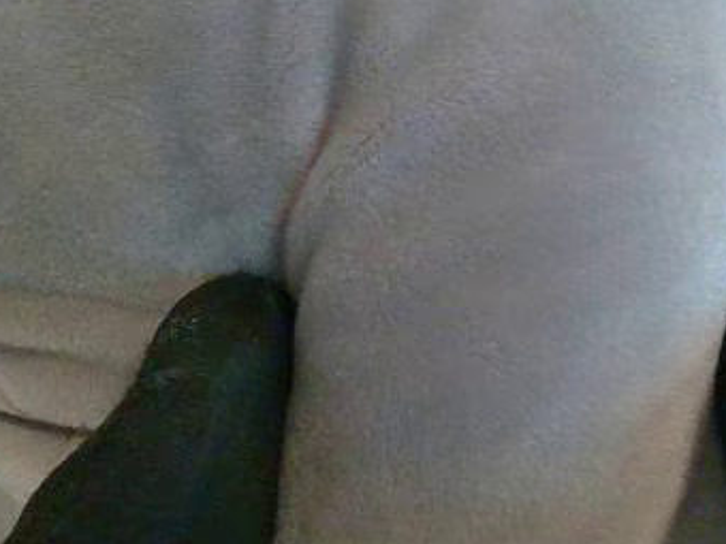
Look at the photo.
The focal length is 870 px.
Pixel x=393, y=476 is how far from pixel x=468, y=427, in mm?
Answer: 9
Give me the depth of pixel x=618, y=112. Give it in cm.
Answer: 8.8
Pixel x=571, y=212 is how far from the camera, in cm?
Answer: 8.6
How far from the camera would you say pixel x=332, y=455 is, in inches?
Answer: 3.5
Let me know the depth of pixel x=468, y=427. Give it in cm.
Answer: 8.4
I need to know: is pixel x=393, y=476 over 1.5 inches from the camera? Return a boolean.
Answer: True
